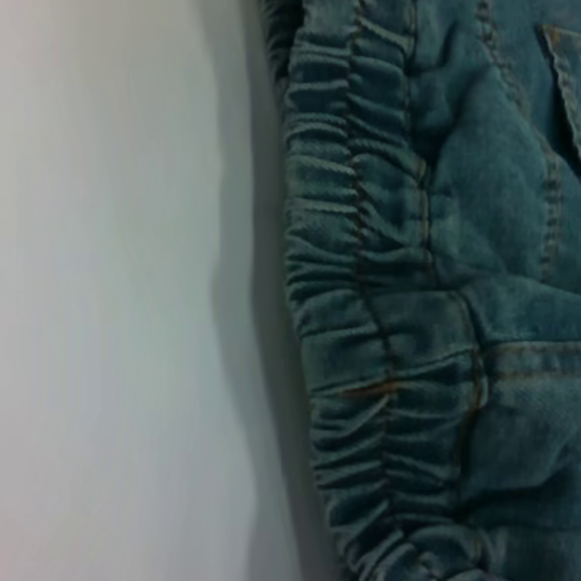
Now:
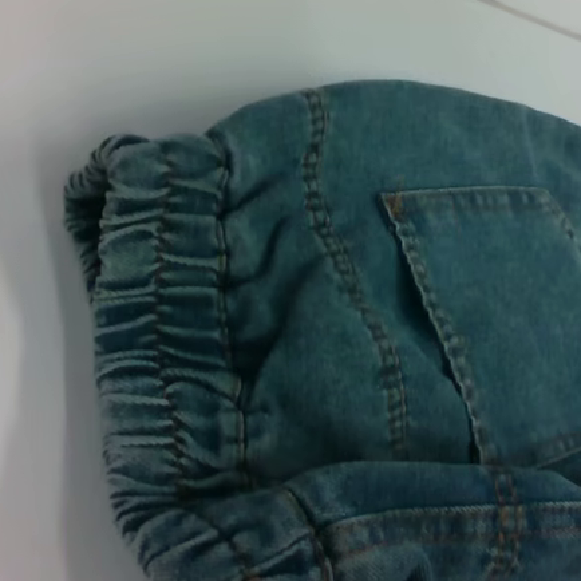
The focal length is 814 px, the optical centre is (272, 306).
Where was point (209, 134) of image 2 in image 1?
out of view
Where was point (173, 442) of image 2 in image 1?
[355, 212]
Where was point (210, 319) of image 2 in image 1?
[395, 99]
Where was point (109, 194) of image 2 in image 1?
out of view
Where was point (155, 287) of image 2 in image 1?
[350, 52]
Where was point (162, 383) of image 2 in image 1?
[349, 152]
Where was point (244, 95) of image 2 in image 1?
out of view
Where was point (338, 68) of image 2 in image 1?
out of view
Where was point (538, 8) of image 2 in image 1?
out of view
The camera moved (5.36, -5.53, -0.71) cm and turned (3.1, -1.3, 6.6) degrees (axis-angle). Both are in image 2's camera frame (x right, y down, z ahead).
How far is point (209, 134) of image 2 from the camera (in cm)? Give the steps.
Match in image 1: out of view, so can't triangulate
Estimated depth ≈ 26.0 cm
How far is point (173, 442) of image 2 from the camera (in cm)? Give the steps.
Match in image 1: (355, 212)
Lens distortion: small
With the camera's turn undone = (355, 212) rotated by (-3.1, 1.3, -6.6) degrees = (364, 246)
Parallax in y = 246 − 442 = -196 px
Pixels from centre = 246 − 306 = -60 px
Depth = (focal length × move down − pixels from centre × move ahead) ÷ parallax = (814 × (-5.53) − (-60) × (-0.71)) ÷ (-196) = (-4501.42 − 42.6) ÷ (-196) = -4544.02 ÷ (-196) = 23.2 cm
